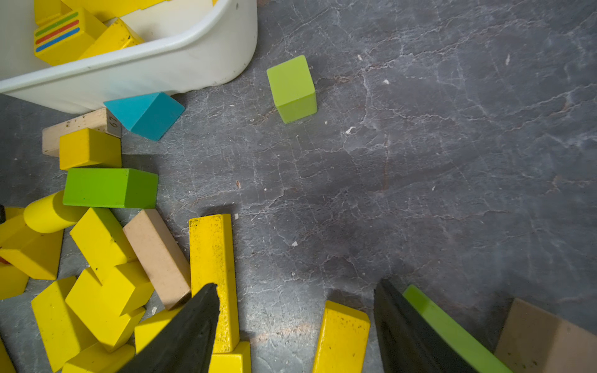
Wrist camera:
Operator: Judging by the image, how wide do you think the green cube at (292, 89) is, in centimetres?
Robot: 3.0 centimeters
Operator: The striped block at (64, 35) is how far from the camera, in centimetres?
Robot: 19.6 centimeters
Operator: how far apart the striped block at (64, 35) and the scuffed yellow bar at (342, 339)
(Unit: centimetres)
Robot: 34.0 centimeters
